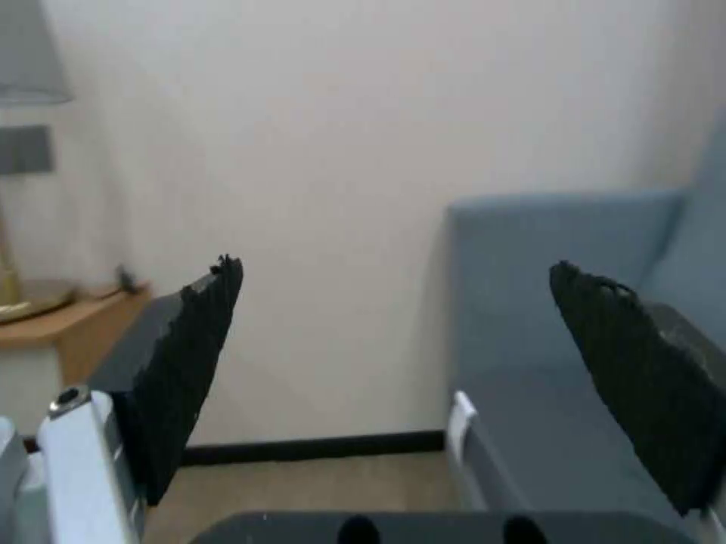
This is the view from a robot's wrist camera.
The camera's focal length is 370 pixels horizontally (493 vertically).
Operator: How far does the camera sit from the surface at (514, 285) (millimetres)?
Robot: The surface at (514, 285) sits about 880 mm away.
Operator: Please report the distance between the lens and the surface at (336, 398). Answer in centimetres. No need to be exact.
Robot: It's 109 cm away.
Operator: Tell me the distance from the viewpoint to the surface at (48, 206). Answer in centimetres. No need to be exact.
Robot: 101 cm.
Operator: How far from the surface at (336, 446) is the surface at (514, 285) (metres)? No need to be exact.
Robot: Somewhere around 0.62 m.
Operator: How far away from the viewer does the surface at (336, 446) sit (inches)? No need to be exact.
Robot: I'd estimate 43 in.
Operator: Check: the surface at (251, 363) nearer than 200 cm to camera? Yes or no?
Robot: yes
